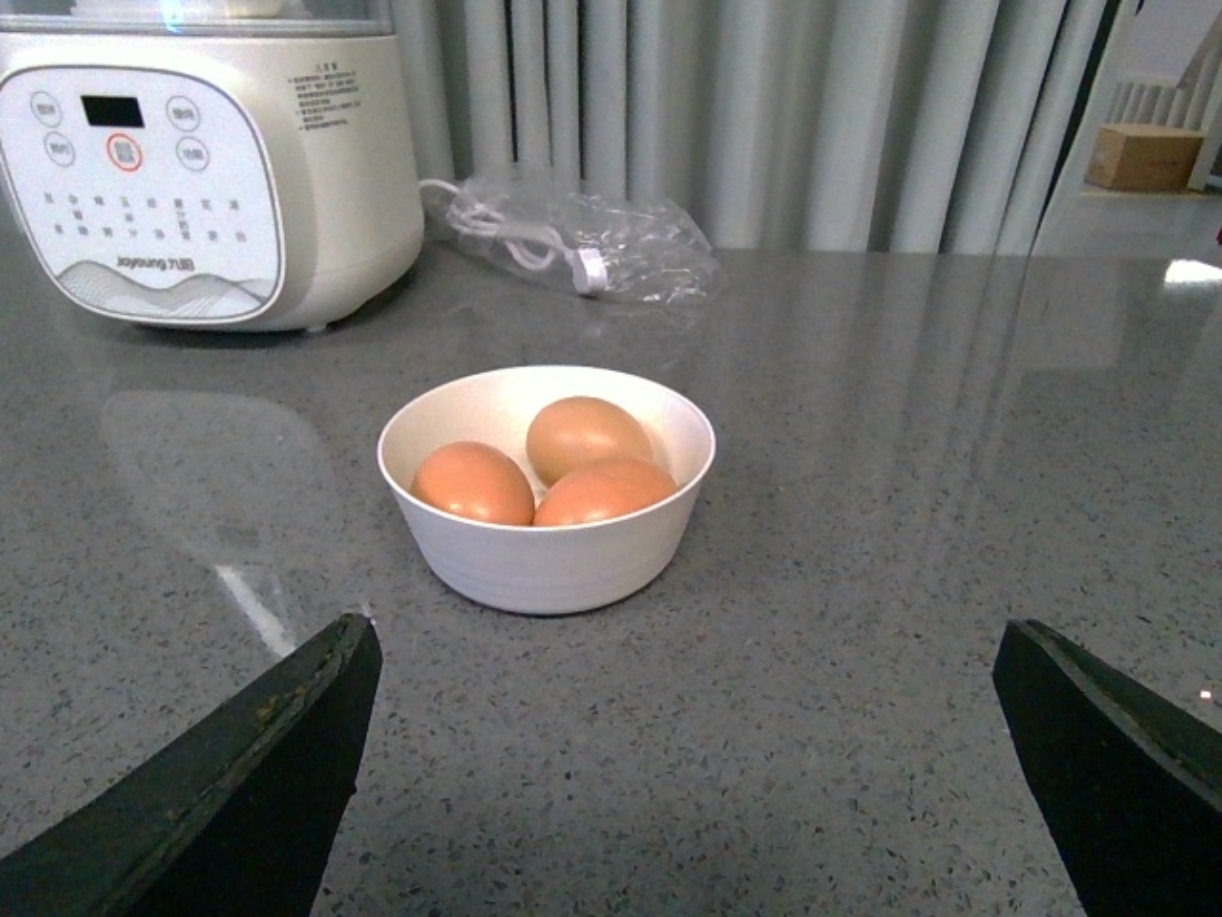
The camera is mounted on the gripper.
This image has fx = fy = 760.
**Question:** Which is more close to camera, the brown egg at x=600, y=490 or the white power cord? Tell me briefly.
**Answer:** The brown egg is closer.

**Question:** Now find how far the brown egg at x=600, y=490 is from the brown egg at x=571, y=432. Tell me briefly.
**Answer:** Looks like 4.7 centimetres.

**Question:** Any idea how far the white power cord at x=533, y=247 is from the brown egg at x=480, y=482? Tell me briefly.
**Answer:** Best guess: 36.9 centimetres.

